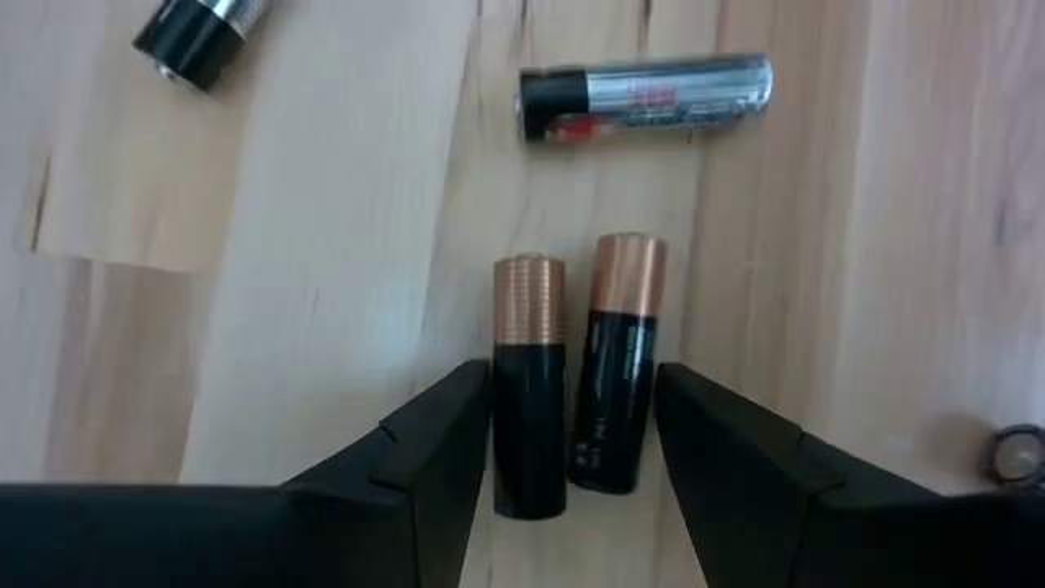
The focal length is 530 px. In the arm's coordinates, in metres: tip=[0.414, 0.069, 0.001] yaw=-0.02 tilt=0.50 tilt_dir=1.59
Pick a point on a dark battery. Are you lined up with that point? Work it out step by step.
Dark battery: pixel (578, 103)
Going straight down, the gripper lands at: (576, 392)
Gap right in the picture: about 0.001 m
Gap up in the picture: about 0.056 m
Picture right, in the arm's axes = (cos(yaw), sin(yaw)) = (cos(-0.02), sin(-0.02)) = (1.000, -0.020)
Picture up, in the arm's axes = (-sin(yaw), cos(yaw)) = (0.020, 1.000)
Move = gap right * picture right + gap up * picture up = 0.001 * (1.000, -0.020) + 0.056 * (0.020, 1.000) = (0.002, 0.056) m
Target = tip + move = (0.414, 0.069) + (0.002, 0.056) = (0.416, 0.125) m
Distance to move = sqrt(0.002^2 + 0.056^2) = 0.056 m
Lined up (within 0.02 m)? 0.056 >= 0.02, so no
